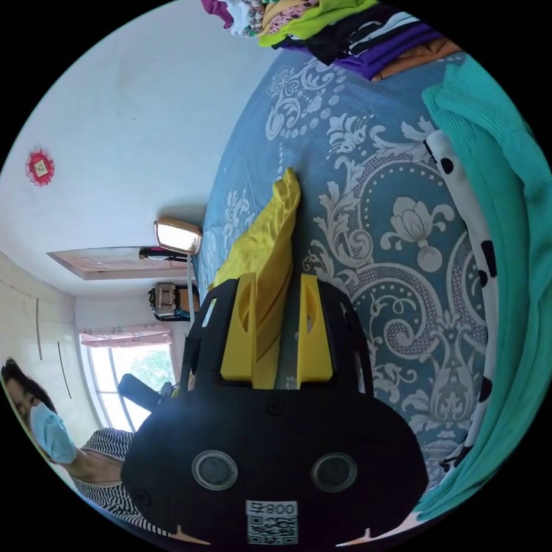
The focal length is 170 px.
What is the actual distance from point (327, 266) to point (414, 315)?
5.07 inches

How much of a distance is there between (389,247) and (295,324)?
0.189 metres

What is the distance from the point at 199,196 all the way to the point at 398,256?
129.9cm

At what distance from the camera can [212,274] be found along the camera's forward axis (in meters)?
1.042

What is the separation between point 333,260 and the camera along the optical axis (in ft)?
0.703

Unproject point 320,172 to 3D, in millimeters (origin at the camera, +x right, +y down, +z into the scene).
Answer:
(68, -160, 222)

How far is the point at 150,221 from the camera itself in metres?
1.184

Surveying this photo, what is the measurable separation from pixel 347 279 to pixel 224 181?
79.1 centimetres

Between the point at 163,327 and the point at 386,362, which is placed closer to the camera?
the point at 386,362

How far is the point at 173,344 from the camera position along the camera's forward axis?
11.515ft

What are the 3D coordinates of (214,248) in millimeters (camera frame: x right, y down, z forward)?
(-360, -162, 930)

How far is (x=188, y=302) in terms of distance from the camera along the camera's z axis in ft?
10.556

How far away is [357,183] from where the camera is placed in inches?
6.68

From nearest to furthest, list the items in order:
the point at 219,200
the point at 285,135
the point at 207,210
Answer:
1. the point at 285,135
2. the point at 219,200
3. the point at 207,210

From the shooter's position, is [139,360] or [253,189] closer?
[253,189]

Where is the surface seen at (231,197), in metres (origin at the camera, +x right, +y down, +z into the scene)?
(-0.186, -0.328, 0.632)

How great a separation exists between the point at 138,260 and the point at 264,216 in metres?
2.556

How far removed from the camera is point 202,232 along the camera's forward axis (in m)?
1.358

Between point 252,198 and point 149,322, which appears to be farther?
point 149,322

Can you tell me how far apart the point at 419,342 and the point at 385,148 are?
0.693 ft

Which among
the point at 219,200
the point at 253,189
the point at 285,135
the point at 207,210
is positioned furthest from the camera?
the point at 207,210

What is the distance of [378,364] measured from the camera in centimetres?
15.1

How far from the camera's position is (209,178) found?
934 mm
